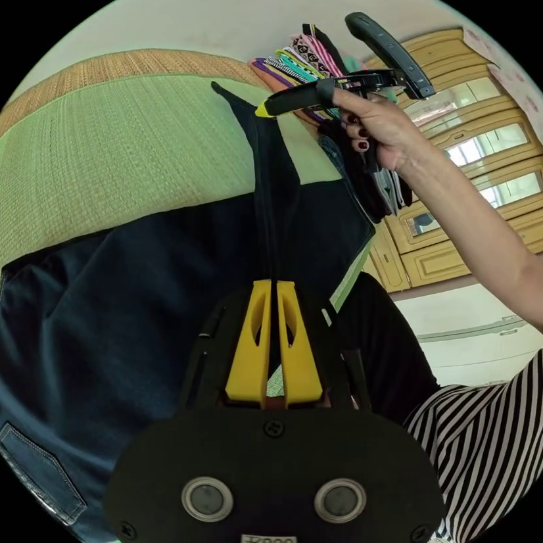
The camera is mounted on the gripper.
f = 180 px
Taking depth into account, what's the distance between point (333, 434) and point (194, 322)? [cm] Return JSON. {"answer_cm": 22.5}
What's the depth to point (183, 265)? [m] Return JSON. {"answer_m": 0.241}
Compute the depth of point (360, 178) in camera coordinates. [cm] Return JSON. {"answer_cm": 66.0}
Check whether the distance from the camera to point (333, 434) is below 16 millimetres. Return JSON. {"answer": false}
